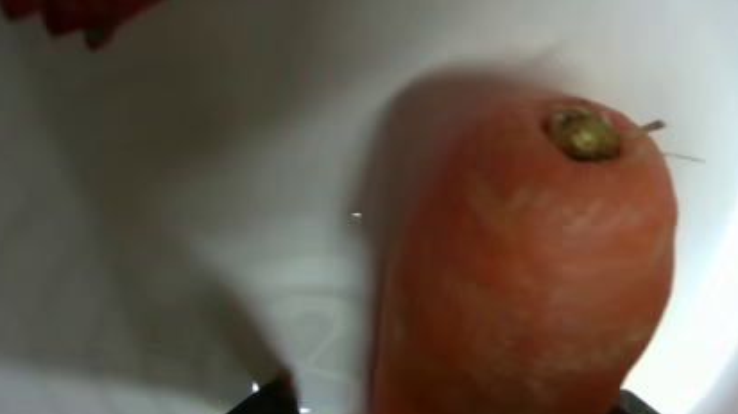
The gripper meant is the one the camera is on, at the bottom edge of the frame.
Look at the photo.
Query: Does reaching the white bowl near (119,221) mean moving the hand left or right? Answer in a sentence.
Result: The answer is left.
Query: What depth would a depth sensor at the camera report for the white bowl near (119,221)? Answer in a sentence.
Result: I'd say 7.5cm.
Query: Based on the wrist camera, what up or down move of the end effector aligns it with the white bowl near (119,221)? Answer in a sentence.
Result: The white bowl near (119,221) is 3.7cm up.
